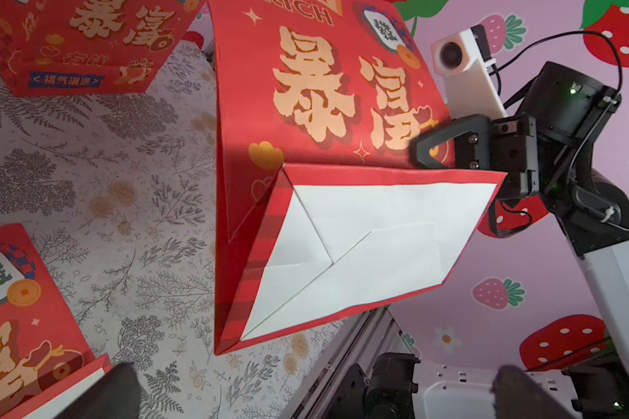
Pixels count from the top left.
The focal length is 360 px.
Question: What is the Euclidean distance from the gripper fingertips to the bag seen at (326, 92)?
(A) 159mm (B) 35mm (C) 74mm (D) 16mm
Answer: A

